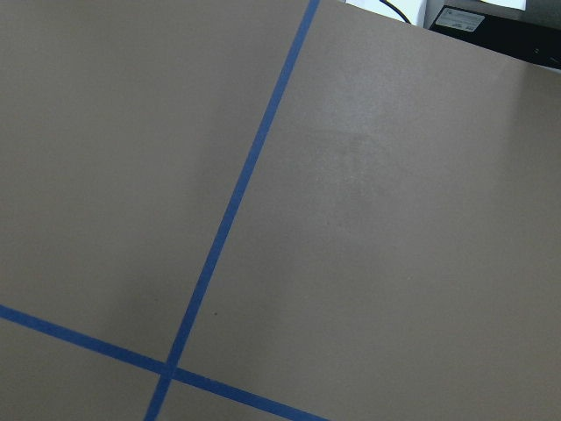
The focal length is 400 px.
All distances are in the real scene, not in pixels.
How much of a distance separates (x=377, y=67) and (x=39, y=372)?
16.76 inches

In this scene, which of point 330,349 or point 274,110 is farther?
point 274,110

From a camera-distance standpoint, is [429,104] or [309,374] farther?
[429,104]

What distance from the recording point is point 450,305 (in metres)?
0.37

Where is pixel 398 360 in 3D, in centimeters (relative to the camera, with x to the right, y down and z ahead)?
(10.5, 13.5, 36.1)

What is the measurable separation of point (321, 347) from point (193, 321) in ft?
0.38

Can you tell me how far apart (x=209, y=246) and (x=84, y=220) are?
0.382 ft

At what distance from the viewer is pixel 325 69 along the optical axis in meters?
0.42

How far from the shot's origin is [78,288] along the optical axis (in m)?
0.36

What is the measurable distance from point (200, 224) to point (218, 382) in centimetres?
13.9

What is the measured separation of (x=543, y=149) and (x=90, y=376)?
480 mm

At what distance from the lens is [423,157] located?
0.40m

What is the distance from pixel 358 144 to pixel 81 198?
0.27 m

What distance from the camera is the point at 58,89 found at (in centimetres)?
39.6

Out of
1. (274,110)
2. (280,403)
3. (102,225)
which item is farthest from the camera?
(274,110)

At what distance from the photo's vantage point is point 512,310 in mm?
376

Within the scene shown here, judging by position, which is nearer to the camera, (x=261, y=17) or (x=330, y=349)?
(x=330, y=349)

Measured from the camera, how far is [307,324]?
14.27 inches

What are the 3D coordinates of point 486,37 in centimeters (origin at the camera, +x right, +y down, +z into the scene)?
(26.0, -21.8, 51.2)

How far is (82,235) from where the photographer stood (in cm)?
36.8

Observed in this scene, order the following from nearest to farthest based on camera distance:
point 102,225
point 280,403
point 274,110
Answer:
point 280,403, point 102,225, point 274,110

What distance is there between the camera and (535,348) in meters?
0.37

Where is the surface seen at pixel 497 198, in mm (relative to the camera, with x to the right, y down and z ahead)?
(214, -10, 398)
